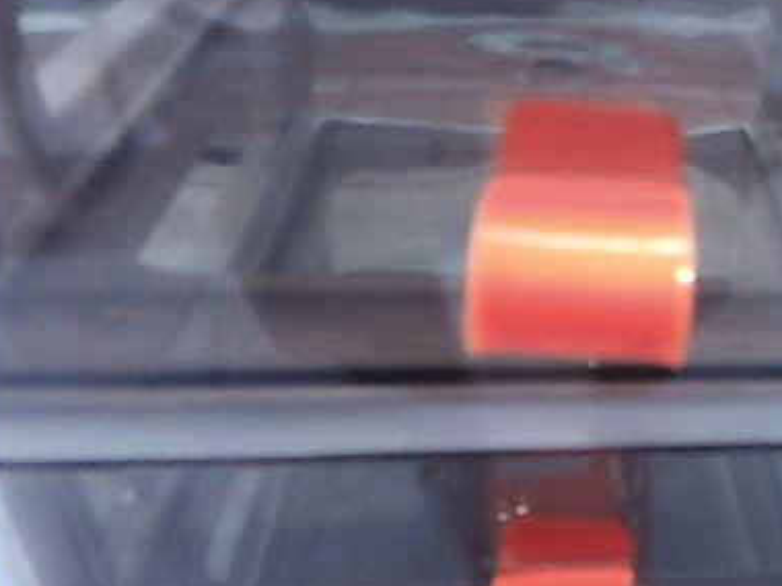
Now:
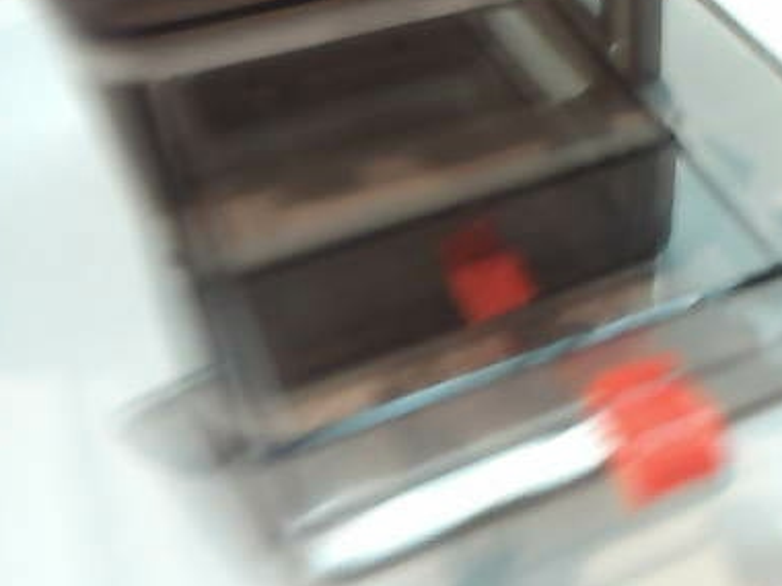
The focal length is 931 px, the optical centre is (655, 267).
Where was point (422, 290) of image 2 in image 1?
out of view
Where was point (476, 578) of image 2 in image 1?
out of view
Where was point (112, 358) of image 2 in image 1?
out of view
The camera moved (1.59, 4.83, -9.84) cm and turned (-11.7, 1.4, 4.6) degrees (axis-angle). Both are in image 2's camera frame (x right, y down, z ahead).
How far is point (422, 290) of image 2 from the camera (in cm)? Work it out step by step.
Same point in image 1: out of view, so can't triangulate
Depth by eye ≈ 23.4 cm
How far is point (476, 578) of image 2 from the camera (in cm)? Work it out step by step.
Same point in image 1: out of view, so can't triangulate
Depth by eye ≈ 20.9 cm
